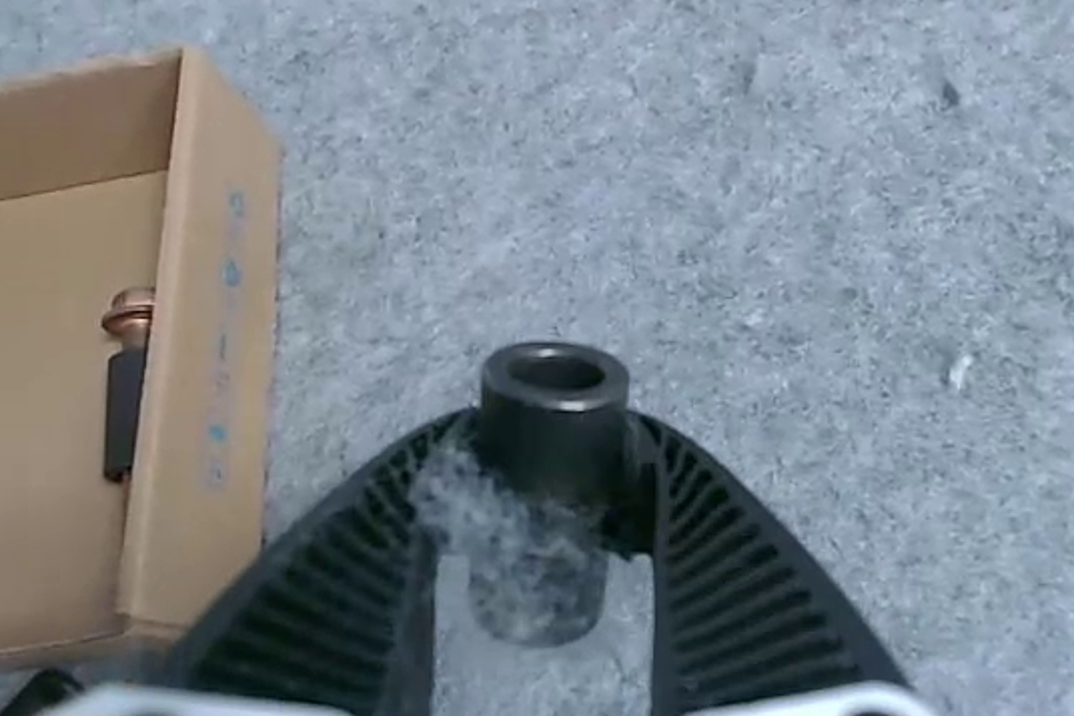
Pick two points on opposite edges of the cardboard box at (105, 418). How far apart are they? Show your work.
Physical size ≈ 15.4 cm
Edges: (105, 61), (105, 648)
Size in pixels = 648 − 61 = 587 px
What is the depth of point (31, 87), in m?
0.256
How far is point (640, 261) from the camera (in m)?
0.255
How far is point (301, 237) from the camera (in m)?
0.277
